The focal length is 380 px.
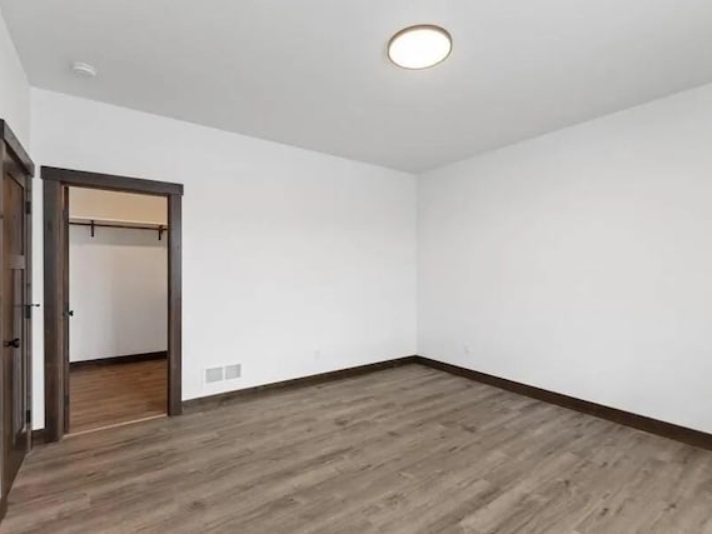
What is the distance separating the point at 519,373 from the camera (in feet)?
13.6

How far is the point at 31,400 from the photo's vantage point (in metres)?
2.98

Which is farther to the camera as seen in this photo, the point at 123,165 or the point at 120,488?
the point at 123,165

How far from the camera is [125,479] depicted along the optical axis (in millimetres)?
2491

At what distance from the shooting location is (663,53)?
2.46m

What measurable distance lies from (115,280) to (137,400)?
7.72ft

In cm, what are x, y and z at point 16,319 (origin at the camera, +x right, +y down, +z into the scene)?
(-229, 35, 262)

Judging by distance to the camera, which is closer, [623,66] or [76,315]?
[623,66]

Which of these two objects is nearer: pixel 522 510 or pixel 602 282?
pixel 522 510

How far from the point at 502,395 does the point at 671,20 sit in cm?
342

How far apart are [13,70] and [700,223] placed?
4.92 meters

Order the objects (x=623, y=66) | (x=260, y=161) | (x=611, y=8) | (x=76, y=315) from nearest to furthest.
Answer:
(x=611, y=8), (x=623, y=66), (x=260, y=161), (x=76, y=315)

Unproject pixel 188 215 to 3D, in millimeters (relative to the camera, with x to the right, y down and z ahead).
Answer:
(-1603, -492, 3687)

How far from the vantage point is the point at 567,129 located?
3718 millimetres

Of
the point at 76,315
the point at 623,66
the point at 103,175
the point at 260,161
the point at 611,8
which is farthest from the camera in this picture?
the point at 76,315

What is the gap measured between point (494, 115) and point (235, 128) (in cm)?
250

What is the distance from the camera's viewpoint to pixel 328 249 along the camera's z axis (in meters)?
4.66

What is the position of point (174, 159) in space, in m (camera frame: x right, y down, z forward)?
(-1.71, -1.02, 3.63)

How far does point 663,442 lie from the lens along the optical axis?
2.97 metres

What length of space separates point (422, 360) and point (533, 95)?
3.63 metres

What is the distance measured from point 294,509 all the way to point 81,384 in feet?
12.2

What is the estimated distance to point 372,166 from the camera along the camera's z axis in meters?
5.11

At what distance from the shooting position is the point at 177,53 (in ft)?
8.28
